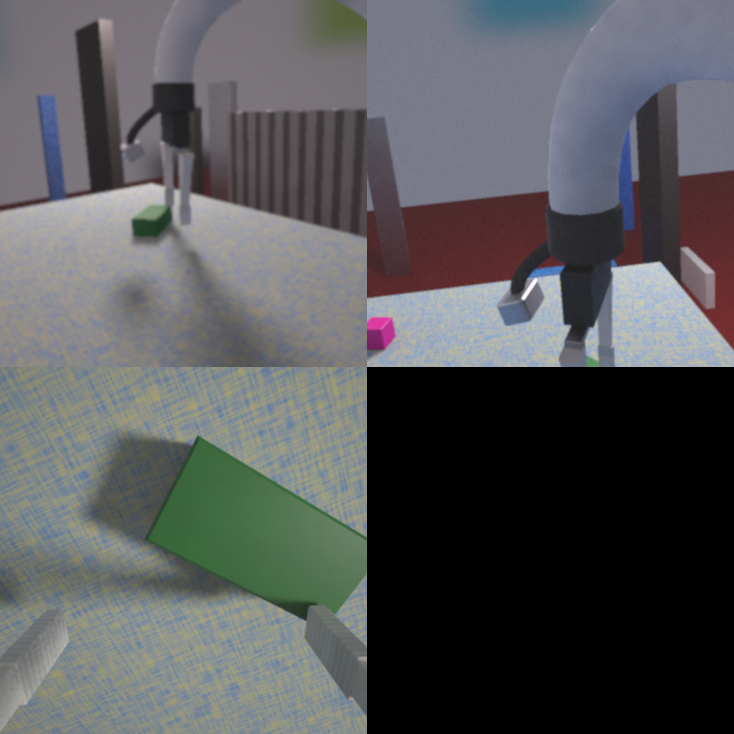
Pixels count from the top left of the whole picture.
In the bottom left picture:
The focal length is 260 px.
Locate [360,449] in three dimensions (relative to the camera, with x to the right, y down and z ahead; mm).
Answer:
(85, -48, 121)

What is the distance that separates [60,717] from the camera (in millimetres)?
162

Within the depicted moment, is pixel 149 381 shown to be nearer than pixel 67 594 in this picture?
Yes

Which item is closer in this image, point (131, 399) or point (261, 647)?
point (131, 399)

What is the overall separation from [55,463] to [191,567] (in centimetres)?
8.2

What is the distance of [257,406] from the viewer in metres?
0.114

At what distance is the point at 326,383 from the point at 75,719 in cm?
22.9

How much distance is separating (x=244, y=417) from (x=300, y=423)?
2.6 cm

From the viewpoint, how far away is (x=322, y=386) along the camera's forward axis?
113 millimetres

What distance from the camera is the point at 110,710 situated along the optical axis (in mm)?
162

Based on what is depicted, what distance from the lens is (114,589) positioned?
13.8cm

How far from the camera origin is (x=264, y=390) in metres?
0.113

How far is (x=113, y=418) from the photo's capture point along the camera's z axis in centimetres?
11.5

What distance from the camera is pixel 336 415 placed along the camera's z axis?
116 millimetres

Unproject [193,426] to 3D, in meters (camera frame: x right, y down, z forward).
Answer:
(0.004, -0.056, 0.116)

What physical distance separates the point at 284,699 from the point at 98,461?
177 millimetres

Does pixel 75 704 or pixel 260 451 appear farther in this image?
pixel 75 704
